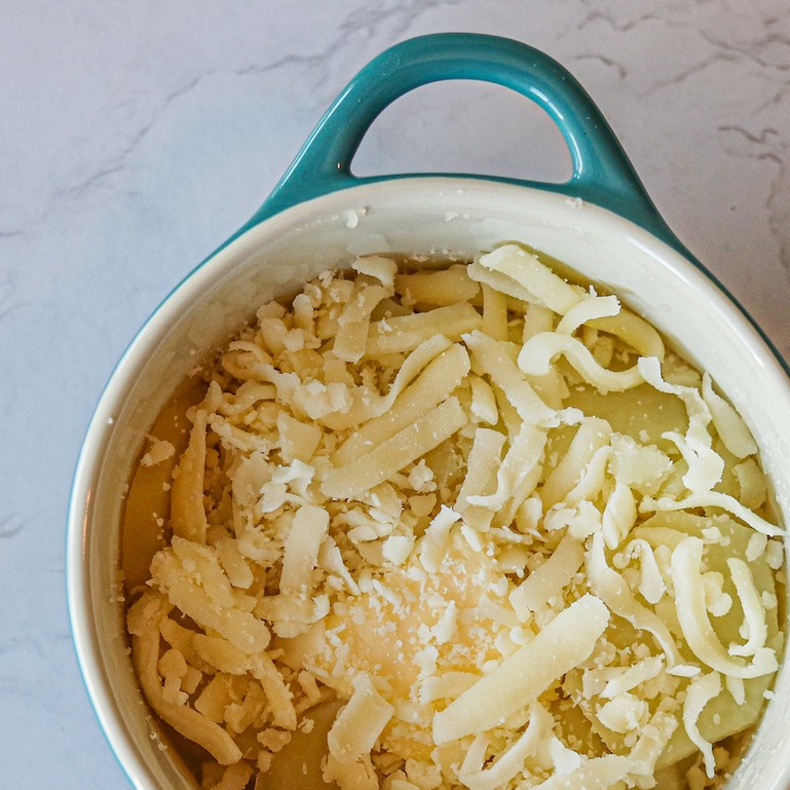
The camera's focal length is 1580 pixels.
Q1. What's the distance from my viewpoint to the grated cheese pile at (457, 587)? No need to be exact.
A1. 22 centimetres.

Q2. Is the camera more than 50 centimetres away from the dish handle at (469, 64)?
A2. No.

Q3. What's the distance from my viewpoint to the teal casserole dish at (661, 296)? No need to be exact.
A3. 22 centimetres.

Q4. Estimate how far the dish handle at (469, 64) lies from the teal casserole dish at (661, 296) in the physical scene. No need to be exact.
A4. 4 centimetres.

